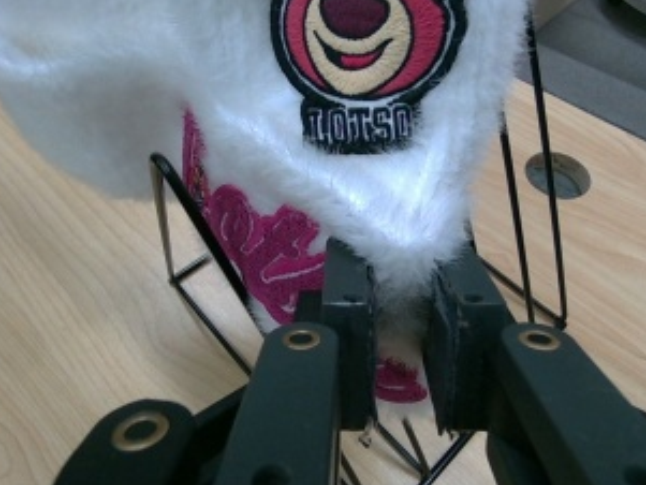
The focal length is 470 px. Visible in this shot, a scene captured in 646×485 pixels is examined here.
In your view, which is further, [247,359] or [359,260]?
[247,359]

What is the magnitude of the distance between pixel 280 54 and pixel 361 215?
3.6 centimetres

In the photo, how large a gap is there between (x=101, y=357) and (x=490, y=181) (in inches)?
11.20

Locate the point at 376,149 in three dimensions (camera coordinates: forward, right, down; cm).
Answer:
(9.6, 1.1, -1.9)

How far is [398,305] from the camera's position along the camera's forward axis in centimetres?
9.5

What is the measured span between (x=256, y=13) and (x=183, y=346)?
0.225 metres

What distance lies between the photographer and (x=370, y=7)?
0.291ft

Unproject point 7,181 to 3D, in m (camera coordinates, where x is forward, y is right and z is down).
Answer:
(0.362, -0.236, -0.046)

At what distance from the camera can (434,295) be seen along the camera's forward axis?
90mm

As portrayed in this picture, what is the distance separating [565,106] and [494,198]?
13.3cm

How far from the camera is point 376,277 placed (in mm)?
93

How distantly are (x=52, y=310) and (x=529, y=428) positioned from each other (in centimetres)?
30.7

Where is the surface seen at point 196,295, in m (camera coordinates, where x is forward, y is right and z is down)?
(0.297, -0.079, 0.033)

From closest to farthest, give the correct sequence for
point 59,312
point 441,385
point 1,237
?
point 441,385, point 59,312, point 1,237

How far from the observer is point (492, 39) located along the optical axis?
86 mm

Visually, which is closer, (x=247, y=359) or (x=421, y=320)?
(x=421, y=320)

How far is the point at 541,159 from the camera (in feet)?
1.163

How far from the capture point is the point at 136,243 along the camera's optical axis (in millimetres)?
324

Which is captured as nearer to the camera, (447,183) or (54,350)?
(447,183)

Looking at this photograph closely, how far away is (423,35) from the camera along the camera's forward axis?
0.290 ft

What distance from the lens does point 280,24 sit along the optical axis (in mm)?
92

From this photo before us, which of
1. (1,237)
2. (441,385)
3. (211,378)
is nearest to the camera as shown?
(441,385)

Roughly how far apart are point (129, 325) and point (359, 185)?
238 mm
